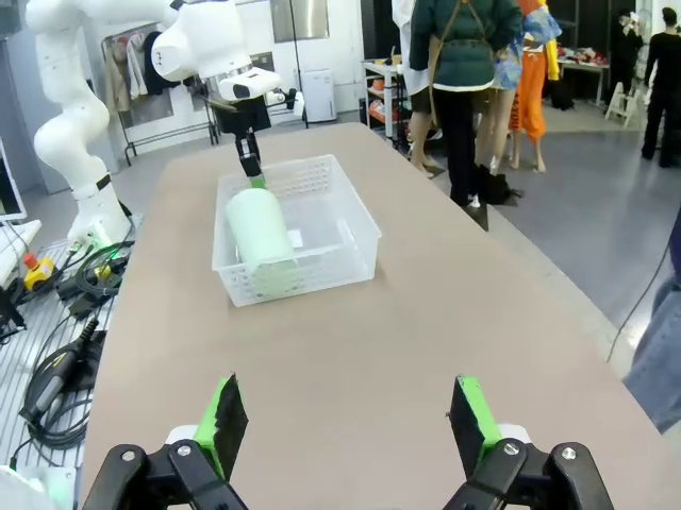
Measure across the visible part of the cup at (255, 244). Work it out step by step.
Physical size ≈ 7.1 cm
Endpoints: (238, 251), (287, 234)
Size in pixels = √((287 - 238)² + (251 - 234)²) = 52 px
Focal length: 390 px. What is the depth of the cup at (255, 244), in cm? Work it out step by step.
Depth = focal length × physical size / size in pixels = 390 × 7.1 / 52 = 53.2 cm
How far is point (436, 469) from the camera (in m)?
0.31
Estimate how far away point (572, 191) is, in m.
2.44
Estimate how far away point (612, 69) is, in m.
3.95
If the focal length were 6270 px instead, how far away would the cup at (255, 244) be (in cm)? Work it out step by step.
Depth = focal length × physical size / size in pixels = 6270 × 7.1 / 52 = 856.1 cm
